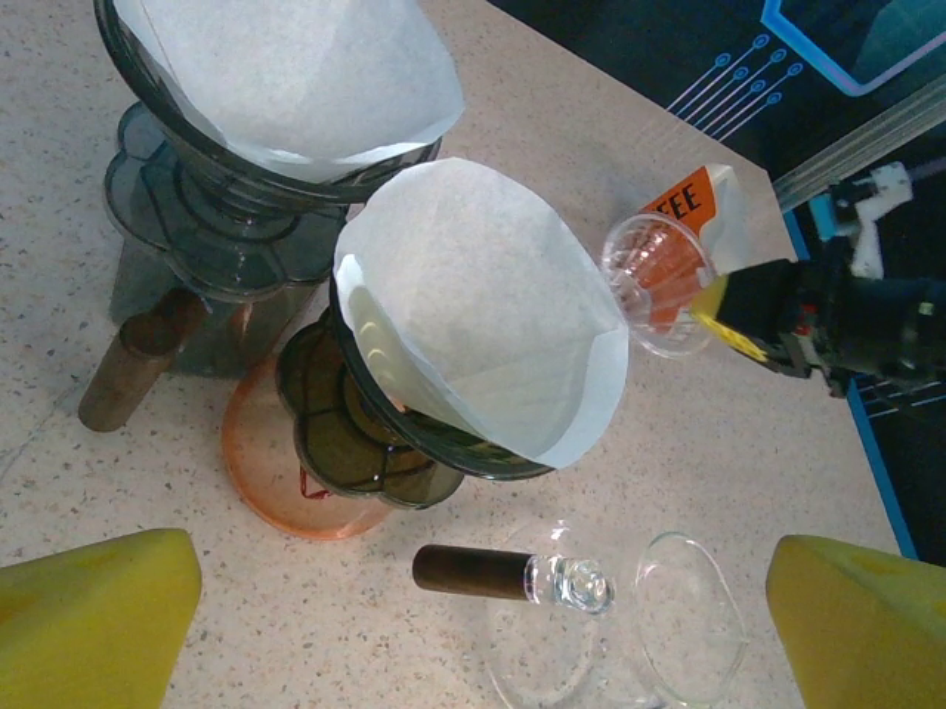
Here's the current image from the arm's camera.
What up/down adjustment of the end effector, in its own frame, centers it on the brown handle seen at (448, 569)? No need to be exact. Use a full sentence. Looking through the wrist camera, the vertical separation between the gripper's forward line and the brown handle seen at (448, 569) is 14 centimeters down.
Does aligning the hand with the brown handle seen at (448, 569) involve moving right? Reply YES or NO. NO.
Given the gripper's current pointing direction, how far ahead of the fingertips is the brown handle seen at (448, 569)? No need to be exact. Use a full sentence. Along the gripper's pointing direction, the brown handle seen at (448, 569) lies ahead of the fingertips by 13 centimeters.
